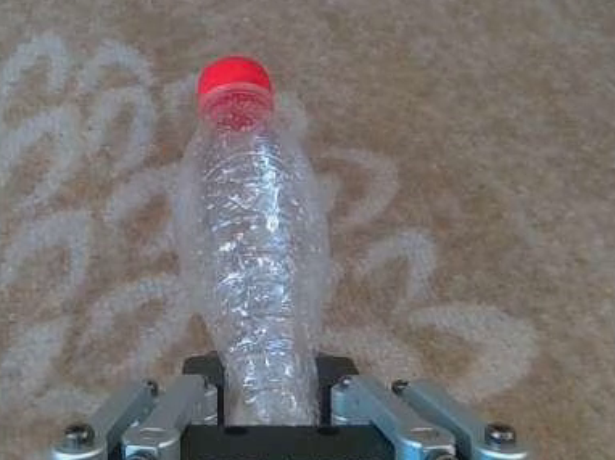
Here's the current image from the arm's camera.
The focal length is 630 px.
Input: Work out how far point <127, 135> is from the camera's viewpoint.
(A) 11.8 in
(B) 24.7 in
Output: A
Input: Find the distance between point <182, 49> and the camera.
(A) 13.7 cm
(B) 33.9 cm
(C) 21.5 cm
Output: B
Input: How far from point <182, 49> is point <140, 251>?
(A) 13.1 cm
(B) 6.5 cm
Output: A
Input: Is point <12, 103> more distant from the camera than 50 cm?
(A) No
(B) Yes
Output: A
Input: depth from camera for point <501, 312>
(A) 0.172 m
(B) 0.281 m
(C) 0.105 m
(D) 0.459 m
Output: B
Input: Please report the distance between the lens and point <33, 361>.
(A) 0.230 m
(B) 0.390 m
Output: A
